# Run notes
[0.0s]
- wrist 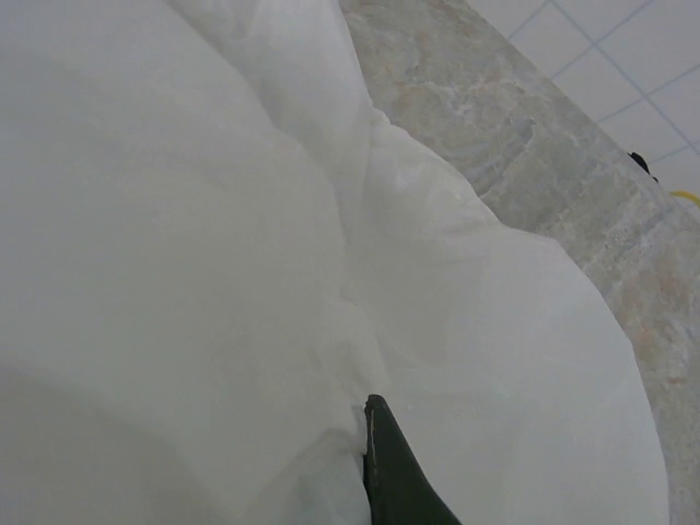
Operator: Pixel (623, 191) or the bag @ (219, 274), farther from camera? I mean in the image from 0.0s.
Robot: Of the two, pixel (623, 191) and the bag @ (219, 274), the farther is pixel (623, 191).
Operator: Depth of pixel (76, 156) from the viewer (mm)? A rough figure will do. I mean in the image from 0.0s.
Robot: The scene depth at pixel (76, 156) is 195mm.
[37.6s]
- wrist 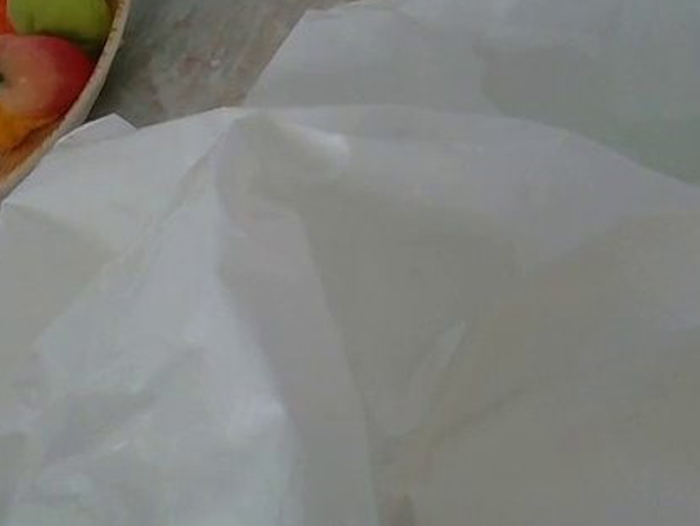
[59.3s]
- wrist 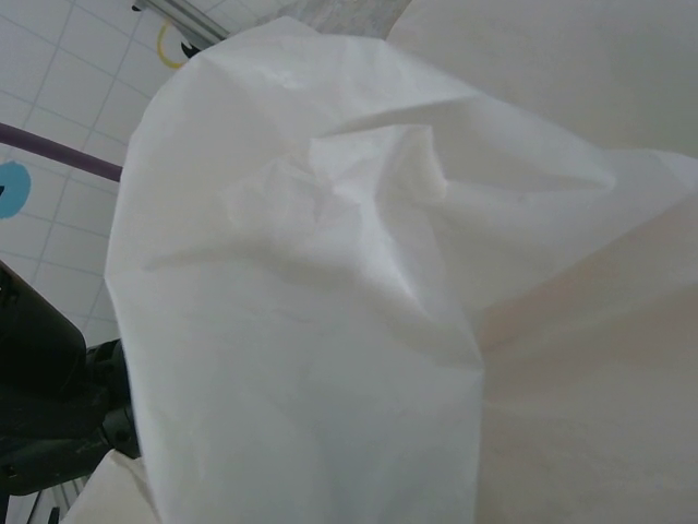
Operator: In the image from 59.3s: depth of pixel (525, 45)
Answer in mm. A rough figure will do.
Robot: From where the picture was taken, pixel (525, 45) is about 295mm away.
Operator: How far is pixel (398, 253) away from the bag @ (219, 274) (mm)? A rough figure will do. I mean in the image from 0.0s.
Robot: The Euclidean distance from pixel (398, 253) to the bag @ (219, 274) measures 104mm.
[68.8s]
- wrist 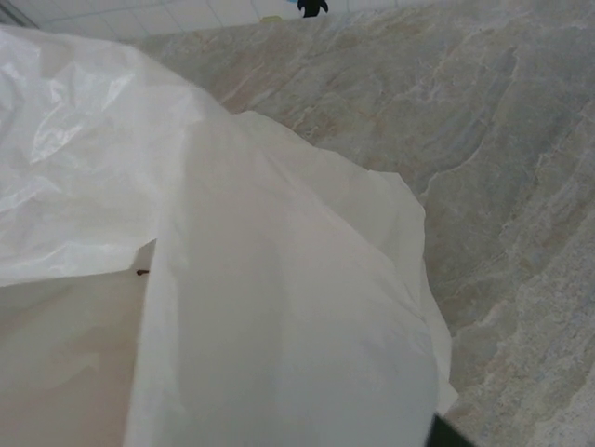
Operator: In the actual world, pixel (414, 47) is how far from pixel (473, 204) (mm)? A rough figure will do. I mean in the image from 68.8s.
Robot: Straight-line distance, pixel (414, 47) to pixel (473, 204): 188mm.
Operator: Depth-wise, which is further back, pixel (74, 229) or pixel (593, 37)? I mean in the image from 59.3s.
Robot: Comparing pixel (593, 37) and pixel (74, 229), the more distant object is pixel (74, 229).
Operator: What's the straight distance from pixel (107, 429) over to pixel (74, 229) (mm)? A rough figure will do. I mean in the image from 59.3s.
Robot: The real-world distance between pixel (107, 429) and pixel (74, 229) is approximately 604mm.
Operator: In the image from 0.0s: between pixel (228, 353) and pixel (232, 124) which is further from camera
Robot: From the camera's viewpoint, the farther of pixel (228, 353) and pixel (232, 124) is pixel (232, 124).
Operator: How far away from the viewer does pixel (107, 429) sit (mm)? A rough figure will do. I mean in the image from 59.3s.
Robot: The camera is separated from pixel (107, 429) by 182mm.
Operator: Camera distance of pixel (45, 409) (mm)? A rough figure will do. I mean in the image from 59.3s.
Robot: Pixel (45, 409) is at a depth of 156mm.
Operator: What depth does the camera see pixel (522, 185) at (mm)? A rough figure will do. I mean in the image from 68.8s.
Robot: The z-distance from the camera to pixel (522, 185) is 282mm.
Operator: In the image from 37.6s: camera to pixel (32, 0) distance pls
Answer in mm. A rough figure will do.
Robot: The distance from the camera to pixel (32, 0) is 413mm.
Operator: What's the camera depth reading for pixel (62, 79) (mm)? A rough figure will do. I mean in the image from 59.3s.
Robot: Seen from the camera, pixel (62, 79) lies at a depth of 630mm.
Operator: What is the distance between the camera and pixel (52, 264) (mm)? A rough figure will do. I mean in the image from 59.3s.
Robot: As far as I can tell, pixel (52, 264) is 656mm from the camera.
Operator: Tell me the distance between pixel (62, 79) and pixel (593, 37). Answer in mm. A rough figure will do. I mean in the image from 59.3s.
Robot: The Euclidean distance from pixel (62, 79) to pixel (593, 37) measures 703mm.
